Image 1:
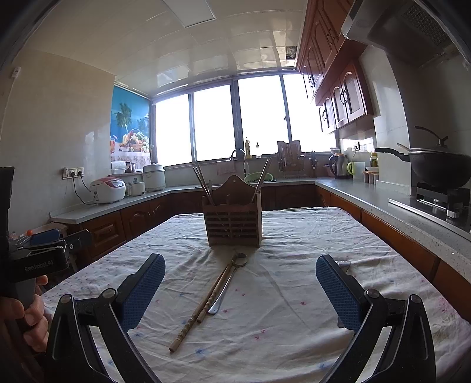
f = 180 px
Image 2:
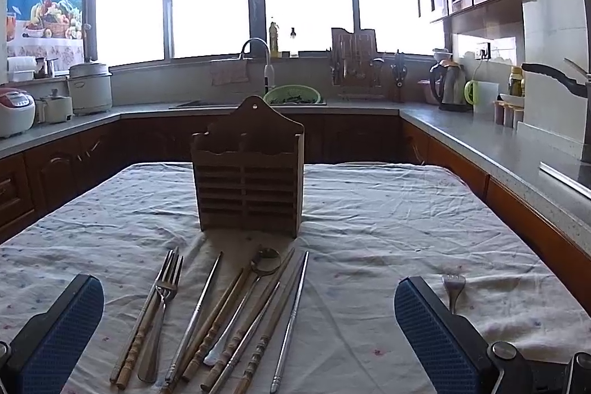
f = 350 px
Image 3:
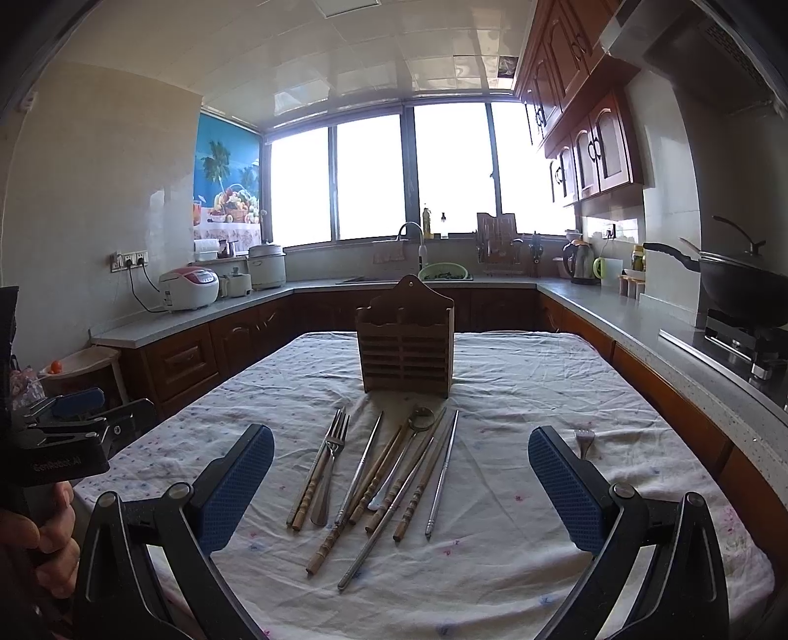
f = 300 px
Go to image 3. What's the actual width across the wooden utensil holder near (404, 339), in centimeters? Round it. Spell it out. Fifteen centimetres
